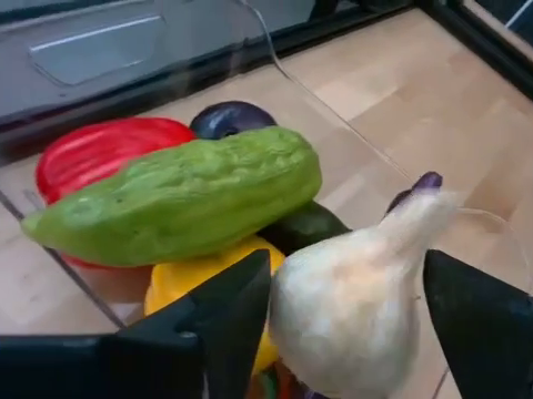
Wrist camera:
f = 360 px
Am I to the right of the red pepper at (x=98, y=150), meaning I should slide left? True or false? True
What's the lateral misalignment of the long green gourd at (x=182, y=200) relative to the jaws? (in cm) left 5.9
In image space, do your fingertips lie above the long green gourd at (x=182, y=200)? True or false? False
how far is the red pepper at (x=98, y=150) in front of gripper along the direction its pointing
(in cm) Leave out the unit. 7.4
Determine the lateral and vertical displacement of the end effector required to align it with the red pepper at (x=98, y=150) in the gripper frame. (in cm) left 11.7 and up 2.1
